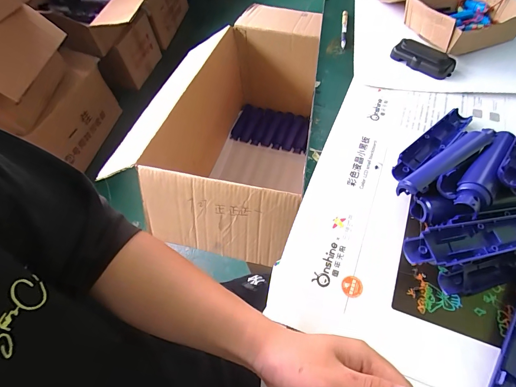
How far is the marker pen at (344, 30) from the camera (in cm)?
62.1
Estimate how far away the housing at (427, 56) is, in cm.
54.2
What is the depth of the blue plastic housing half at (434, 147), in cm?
42.9
